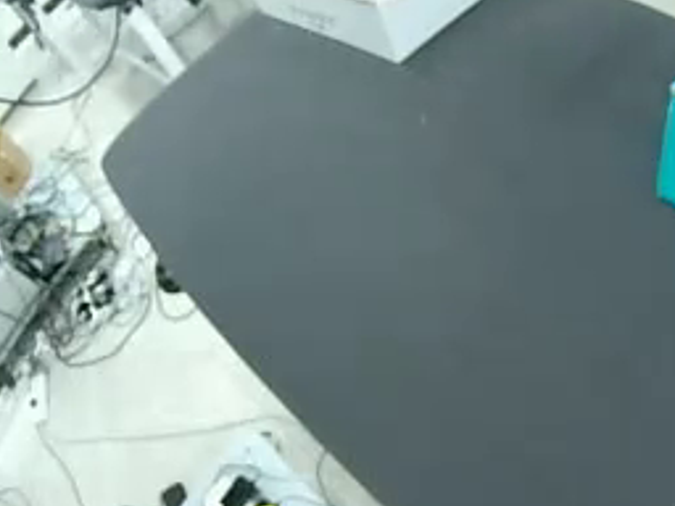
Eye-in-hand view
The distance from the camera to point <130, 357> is 5.7 ft.
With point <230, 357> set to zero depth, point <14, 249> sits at 1.3 ft.
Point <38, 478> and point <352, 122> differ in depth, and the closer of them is point <352, 122>.
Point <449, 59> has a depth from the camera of 2.4 ft.
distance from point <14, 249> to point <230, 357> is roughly 3.7 ft
